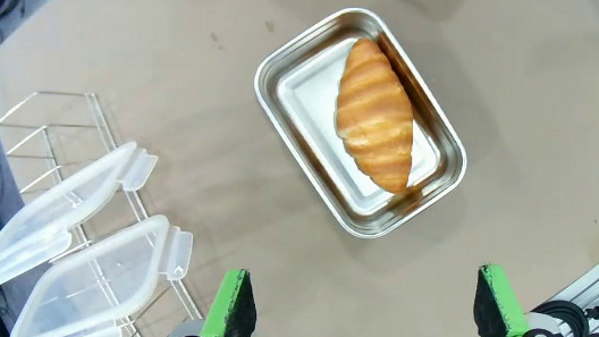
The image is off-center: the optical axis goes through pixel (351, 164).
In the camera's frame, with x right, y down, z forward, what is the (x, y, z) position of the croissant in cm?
1.8, -5.1, 35.8
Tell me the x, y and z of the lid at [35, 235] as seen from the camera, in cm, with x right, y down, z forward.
-23.3, 5.6, 23.6
